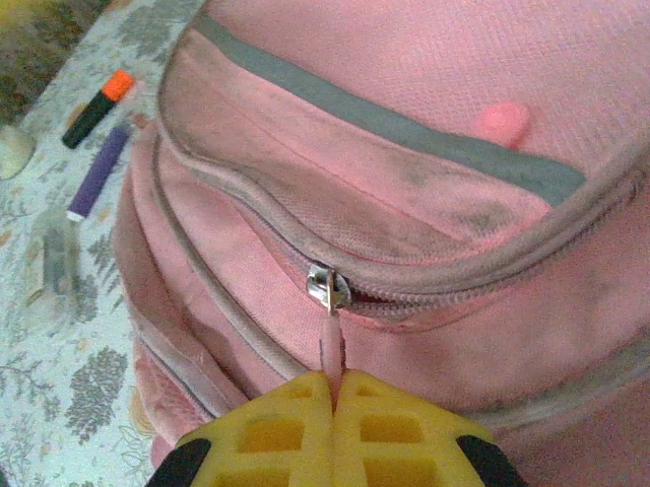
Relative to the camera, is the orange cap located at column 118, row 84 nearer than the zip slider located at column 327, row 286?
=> Nope
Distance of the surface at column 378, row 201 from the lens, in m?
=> The depth is 0.110 m.
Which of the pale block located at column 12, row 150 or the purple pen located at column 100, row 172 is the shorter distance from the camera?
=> The purple pen is the nearer one.
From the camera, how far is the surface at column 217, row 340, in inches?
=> Roughly 5.7 in from the viewpoint.
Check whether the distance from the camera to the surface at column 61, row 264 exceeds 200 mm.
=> Yep
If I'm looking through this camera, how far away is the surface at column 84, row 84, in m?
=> It's 0.501 m away.
